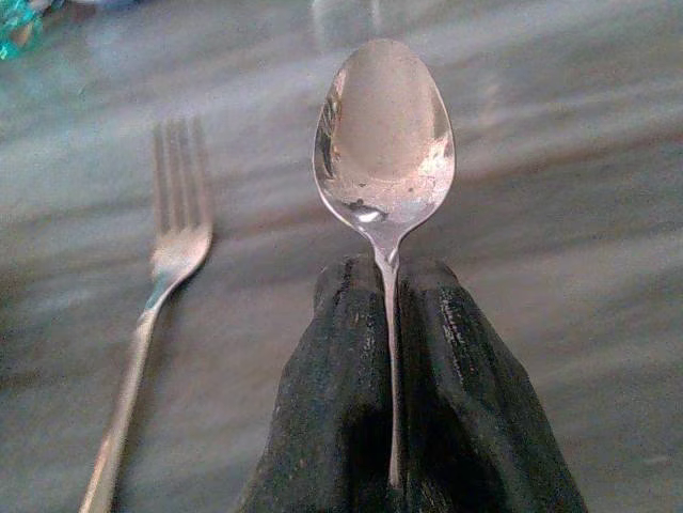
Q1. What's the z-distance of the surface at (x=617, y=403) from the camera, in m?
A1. I'd estimate 0.100m.

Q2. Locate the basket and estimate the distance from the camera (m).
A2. This photo doesn't show any basket.

